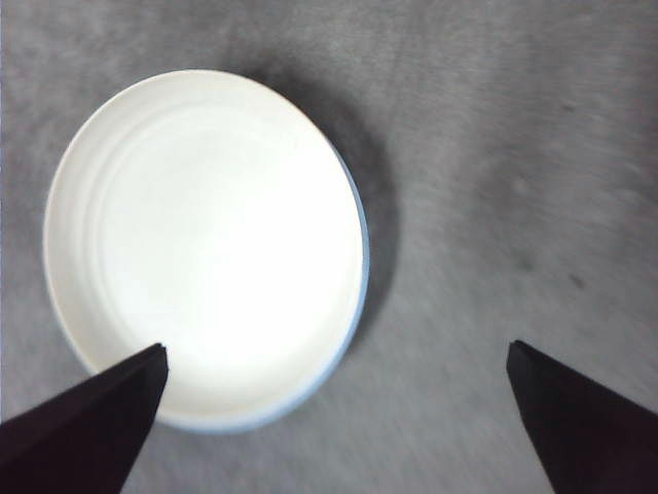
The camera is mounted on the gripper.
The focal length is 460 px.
<question>What's the range from the camera to the surface at x=213, y=235 (inches)?</question>
<answer>Approximately 11.1 inches.</answer>
<question>What's the range from the camera to the surface at x=156, y=164 (inches)?</question>
<answer>Approximately 11.5 inches.</answer>
<question>What's the range from the camera to the surface at x=85, y=209 (inches)?</question>
<answer>Approximately 11.8 inches.</answer>
<question>What's the range from the camera to the surface at x=77, y=98 (inches)?</question>
<answer>Approximately 13.2 inches.</answer>
